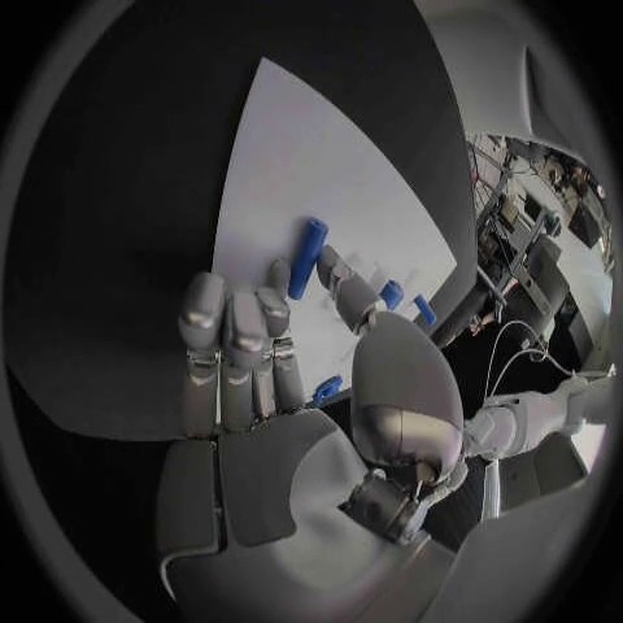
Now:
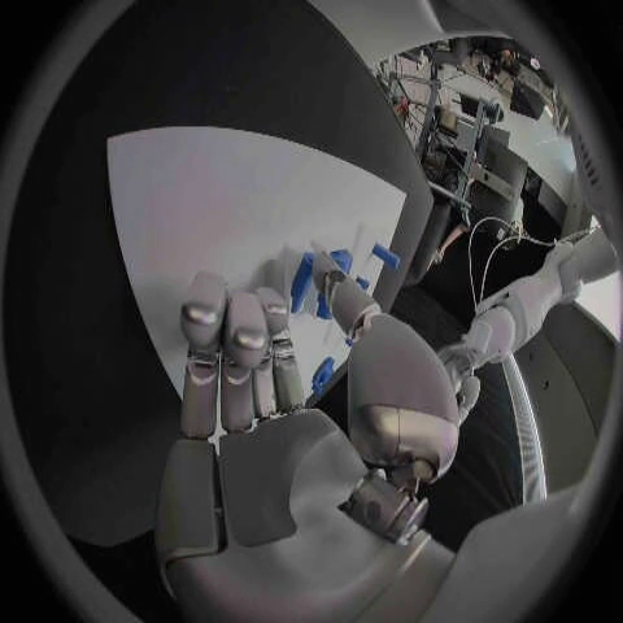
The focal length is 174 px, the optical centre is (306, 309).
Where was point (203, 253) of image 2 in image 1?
[292, 214]
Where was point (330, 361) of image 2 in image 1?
[336, 380]
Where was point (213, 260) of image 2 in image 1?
[297, 225]
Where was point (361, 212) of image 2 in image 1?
[418, 257]
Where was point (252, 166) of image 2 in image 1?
[358, 168]
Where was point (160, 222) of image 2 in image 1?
[271, 162]
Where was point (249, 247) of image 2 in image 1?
[329, 234]
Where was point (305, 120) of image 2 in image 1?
[407, 155]
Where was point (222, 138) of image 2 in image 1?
[347, 130]
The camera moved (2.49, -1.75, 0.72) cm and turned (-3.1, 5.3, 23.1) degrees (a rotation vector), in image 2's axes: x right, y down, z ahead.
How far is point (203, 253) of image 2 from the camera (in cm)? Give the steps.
In image 1: (292, 214)
Lens distortion: too large to triangulate
Depth by eye ≈ 9.2 cm
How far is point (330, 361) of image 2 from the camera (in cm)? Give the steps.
In image 1: (336, 380)
Lens distortion: too large to triangulate
Depth by eye ≈ 35.3 cm
